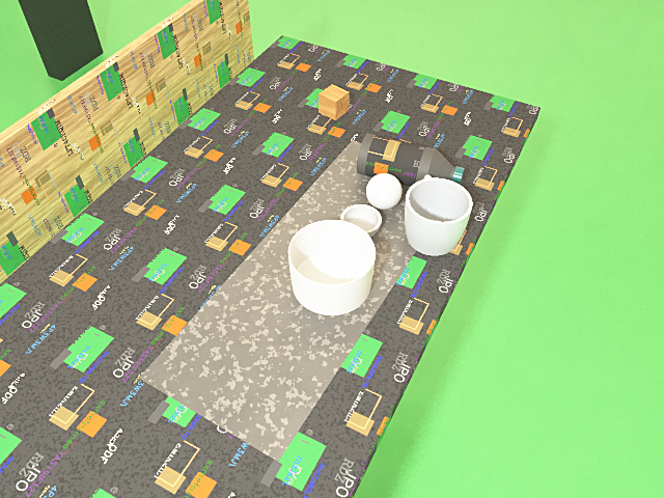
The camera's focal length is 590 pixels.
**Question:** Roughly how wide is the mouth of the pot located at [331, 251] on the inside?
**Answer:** Roughly 5 in.

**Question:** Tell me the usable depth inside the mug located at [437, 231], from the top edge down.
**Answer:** Roughly 3 in.

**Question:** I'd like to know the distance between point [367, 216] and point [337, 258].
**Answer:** Roughly 4 in.

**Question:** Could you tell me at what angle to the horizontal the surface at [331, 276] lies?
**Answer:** Roughly 0 degrees.

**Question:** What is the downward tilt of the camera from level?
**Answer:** Roughly 49 degrees.

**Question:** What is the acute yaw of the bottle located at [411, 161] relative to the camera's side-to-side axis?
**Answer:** Roughly 20 degrees.

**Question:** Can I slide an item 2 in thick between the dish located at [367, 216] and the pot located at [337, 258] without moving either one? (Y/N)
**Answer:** N.

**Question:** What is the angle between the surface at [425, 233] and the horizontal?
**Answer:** Roughly 86 degrees.

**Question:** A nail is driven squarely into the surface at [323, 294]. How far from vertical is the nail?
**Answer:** Roughly 88 degrees.

